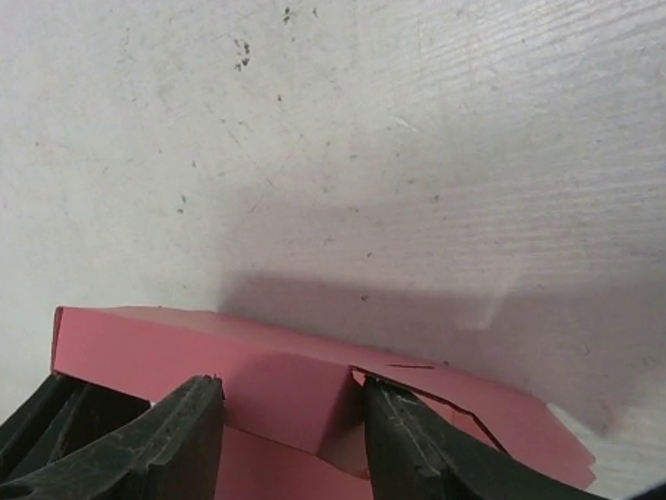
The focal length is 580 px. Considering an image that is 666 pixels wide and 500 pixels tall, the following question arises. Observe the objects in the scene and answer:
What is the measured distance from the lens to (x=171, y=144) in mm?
260

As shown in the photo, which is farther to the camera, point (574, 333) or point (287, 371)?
point (574, 333)

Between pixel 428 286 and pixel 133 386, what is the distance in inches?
4.09

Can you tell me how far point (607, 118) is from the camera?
15.6cm

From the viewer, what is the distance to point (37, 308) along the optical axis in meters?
0.396

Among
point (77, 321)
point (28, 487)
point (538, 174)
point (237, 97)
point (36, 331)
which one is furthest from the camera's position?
point (36, 331)

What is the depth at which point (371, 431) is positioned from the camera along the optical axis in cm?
13.5

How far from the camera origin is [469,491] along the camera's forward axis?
68mm

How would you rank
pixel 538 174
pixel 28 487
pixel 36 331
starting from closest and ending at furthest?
pixel 28 487 → pixel 538 174 → pixel 36 331

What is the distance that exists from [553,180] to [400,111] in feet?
0.171

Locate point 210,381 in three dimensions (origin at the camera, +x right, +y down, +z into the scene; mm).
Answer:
(-28, 30, 131)

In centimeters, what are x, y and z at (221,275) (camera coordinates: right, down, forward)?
(-5.2, 1.2, 26.6)

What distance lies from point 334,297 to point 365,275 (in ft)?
0.062

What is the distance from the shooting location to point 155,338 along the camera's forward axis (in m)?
0.177

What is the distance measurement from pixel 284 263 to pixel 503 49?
117 mm

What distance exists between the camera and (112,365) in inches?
7.27

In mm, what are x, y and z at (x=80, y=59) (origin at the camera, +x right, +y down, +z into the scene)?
(-124, -93, 281)

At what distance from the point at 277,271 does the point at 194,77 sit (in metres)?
0.087

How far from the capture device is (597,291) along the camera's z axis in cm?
17.0

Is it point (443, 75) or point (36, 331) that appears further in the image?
point (36, 331)

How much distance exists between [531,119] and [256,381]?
0.344ft

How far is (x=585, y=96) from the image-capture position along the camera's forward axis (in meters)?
0.158

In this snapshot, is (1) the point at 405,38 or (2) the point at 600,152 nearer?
(2) the point at 600,152
